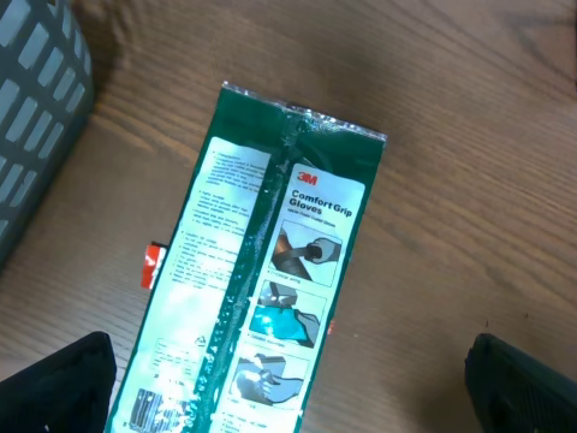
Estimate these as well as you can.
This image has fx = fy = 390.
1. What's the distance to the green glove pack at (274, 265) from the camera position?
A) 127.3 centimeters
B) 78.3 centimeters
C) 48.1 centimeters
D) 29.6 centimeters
D
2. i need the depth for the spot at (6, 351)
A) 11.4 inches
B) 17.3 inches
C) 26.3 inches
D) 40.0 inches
A
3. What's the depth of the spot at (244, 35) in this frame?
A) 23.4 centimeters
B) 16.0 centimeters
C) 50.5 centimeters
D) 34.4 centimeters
D
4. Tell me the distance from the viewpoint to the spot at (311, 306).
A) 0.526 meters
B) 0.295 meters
B
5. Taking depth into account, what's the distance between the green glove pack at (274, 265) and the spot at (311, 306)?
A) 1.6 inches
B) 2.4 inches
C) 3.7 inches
A
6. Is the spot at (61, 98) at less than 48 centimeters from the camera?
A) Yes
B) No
A
